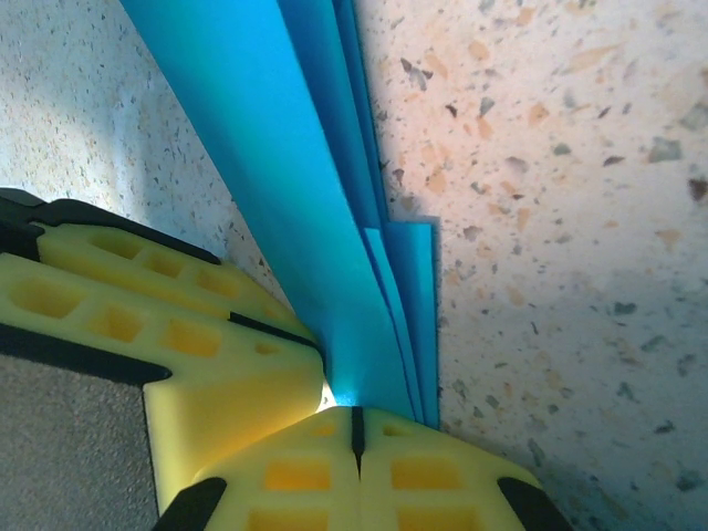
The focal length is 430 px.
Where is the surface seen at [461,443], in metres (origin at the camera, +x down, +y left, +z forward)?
(0.029, -0.018, 0.072)

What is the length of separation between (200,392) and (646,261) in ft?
0.210

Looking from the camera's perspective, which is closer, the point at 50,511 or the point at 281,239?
the point at 50,511

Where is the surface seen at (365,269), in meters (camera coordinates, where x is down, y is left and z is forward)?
(0.000, -0.002, 0.079)

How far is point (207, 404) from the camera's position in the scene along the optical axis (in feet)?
0.220

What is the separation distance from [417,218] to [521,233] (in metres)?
0.018

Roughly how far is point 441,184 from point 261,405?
0.050 meters

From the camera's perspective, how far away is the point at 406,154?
0.074 m

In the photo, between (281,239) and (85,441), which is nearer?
(85,441)

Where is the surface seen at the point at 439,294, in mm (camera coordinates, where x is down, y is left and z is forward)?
(4, -15, 75)

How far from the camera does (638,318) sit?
0.182 feet

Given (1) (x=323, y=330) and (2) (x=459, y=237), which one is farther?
(1) (x=323, y=330)

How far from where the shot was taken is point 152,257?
98 millimetres

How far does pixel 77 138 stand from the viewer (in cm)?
17.6

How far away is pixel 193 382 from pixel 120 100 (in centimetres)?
12.0

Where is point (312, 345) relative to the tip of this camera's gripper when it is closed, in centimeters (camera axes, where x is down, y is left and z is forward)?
(-1.8, 1.1, 0.2)

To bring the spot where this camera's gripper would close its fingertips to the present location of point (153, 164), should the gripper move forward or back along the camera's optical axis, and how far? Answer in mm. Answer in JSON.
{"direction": "forward", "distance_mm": 43}

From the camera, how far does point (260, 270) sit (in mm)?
109

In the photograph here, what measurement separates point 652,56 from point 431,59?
3.0 cm

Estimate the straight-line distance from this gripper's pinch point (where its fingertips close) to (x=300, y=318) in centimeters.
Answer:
2.8

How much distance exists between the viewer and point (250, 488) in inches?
2.37

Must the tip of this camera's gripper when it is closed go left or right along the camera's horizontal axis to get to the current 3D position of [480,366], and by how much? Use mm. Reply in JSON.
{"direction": "right", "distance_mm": 20}

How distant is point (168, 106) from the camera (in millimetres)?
123

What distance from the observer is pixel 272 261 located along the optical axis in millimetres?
102

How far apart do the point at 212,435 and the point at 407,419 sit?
35 millimetres
